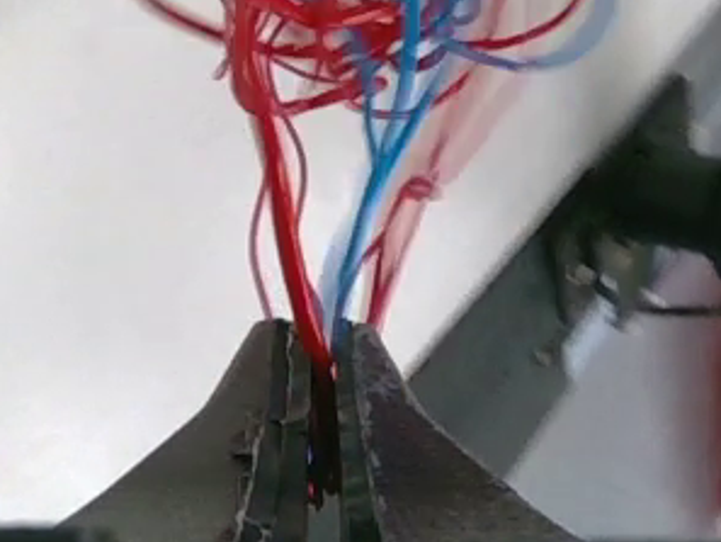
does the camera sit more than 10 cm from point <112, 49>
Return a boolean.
True
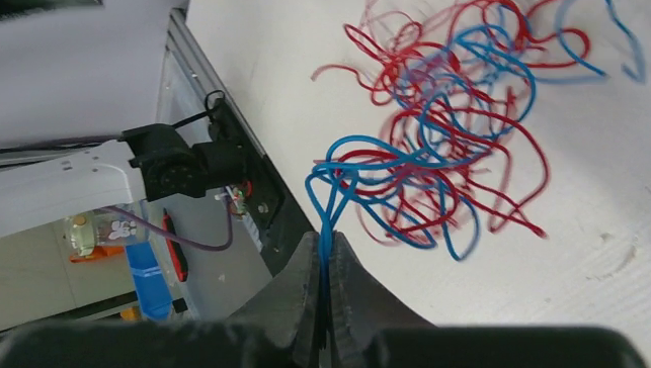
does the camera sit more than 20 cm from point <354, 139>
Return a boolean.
True
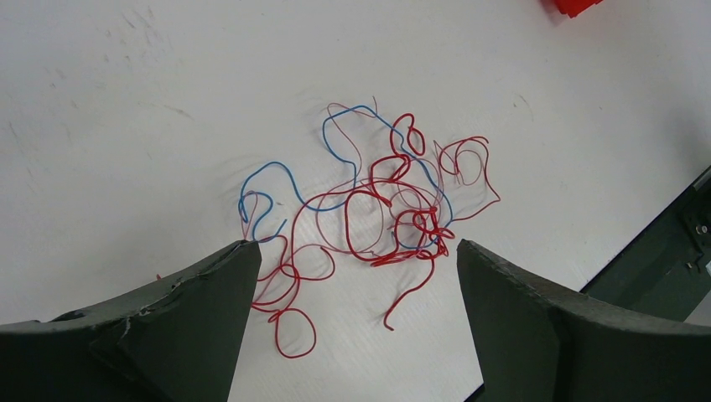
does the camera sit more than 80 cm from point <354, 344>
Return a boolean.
False
